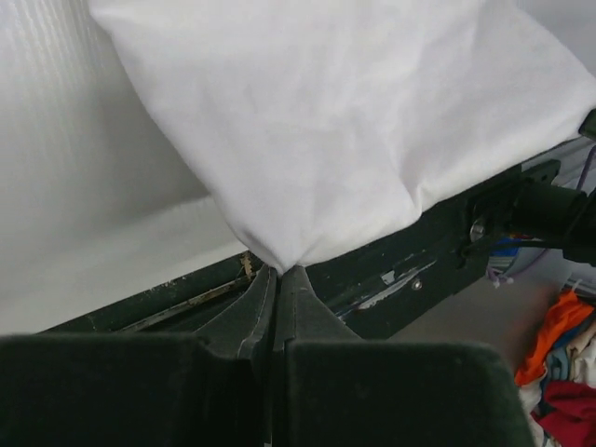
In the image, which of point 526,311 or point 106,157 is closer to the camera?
point 106,157

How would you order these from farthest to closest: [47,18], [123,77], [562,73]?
[562,73]
[123,77]
[47,18]

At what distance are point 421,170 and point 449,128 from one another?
0.033m

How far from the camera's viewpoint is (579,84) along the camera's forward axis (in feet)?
0.650

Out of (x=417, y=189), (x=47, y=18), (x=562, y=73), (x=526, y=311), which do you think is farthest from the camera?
(x=526, y=311)

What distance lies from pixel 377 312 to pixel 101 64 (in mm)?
281

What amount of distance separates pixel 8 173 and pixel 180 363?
0.161 meters

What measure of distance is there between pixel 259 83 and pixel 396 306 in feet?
0.844

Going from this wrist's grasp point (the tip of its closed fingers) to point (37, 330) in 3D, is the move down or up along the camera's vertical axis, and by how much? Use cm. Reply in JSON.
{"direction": "down", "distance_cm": 3.0}

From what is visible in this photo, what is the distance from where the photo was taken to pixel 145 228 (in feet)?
0.617

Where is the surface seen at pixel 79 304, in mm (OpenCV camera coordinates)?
(-110, 38, 180)

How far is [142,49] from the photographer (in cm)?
14.4

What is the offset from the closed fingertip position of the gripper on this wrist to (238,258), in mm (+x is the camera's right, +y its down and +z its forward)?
(-33, 1, 83)

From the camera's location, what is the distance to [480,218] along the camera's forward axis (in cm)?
38.4

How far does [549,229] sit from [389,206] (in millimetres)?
304

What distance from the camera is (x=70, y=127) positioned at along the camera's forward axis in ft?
0.507

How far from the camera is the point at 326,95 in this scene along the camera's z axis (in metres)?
0.185

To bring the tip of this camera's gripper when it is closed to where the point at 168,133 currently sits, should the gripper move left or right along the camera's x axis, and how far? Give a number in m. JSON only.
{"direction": "left", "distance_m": 0.046}

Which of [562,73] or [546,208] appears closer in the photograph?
[562,73]

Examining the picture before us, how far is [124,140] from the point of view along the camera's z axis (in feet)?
0.553

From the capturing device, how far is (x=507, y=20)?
0.218 meters

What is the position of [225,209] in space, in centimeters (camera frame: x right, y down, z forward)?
(-2.8, -0.7, 13.5)

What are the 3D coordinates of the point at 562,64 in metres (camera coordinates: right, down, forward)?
(0.148, -0.092, 0.203)

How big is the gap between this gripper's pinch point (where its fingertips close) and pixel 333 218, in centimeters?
3.0

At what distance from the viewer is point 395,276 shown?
336 mm

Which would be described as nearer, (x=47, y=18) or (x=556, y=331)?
(x=47, y=18)

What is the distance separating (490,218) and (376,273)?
16.7 centimetres
